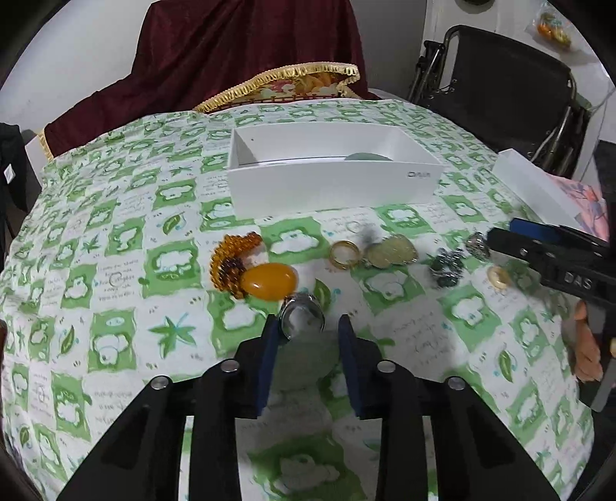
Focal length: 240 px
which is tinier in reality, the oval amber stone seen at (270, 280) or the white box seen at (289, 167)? The oval amber stone
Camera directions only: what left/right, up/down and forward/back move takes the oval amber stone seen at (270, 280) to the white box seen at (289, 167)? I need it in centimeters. 0.9 centimetres right; 7.6 centimetres up; 2.0 centimetres forward
